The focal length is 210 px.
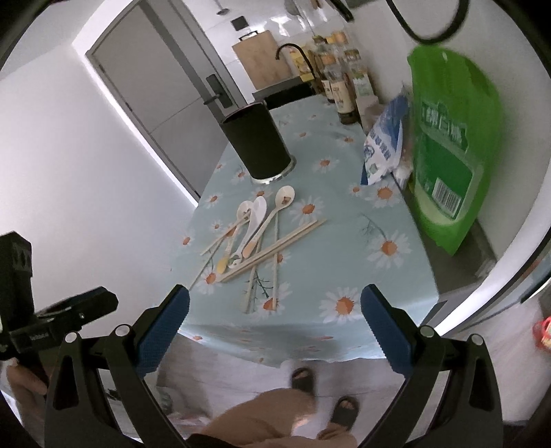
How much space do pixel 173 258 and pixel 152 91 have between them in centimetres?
140.7

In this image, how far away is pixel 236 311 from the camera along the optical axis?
293mm

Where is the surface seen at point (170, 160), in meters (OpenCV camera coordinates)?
(-0.910, -0.605, 1.665)

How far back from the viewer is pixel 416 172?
0.240m

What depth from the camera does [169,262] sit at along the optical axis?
1.648 m

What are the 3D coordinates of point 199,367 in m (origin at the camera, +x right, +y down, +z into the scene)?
(-0.496, 0.940, 1.147)

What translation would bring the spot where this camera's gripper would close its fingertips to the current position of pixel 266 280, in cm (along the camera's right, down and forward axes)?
(-1.2, 4.0, 17.9)

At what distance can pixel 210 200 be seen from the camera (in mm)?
539

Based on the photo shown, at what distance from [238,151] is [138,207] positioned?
1.406 metres

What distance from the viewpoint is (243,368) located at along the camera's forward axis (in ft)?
3.402

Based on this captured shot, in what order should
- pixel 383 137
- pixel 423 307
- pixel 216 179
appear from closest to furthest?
pixel 423 307 < pixel 383 137 < pixel 216 179

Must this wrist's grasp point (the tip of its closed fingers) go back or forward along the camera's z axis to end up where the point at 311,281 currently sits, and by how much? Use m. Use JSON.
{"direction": "forward", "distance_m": 0.147}

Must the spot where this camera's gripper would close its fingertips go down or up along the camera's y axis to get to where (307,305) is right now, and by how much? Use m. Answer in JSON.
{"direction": "down", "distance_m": 0.062}

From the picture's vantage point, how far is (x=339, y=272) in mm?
266

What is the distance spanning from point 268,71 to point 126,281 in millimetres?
1709

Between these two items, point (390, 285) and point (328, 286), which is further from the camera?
point (328, 286)

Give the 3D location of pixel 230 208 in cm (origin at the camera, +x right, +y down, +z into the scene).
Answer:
(-9.6, -4.6, 47.0)

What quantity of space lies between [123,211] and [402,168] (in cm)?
166.7

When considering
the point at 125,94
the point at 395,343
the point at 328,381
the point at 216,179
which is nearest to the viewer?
the point at 395,343

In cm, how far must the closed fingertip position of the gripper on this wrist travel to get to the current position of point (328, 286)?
15.4

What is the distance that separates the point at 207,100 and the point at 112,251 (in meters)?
1.254

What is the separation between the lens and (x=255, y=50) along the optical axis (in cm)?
94.4

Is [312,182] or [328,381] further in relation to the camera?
[328,381]

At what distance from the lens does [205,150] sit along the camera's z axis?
159.4 cm

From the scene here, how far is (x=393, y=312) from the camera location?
75 millimetres

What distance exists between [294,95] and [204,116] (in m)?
0.689

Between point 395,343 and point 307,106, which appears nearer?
point 395,343
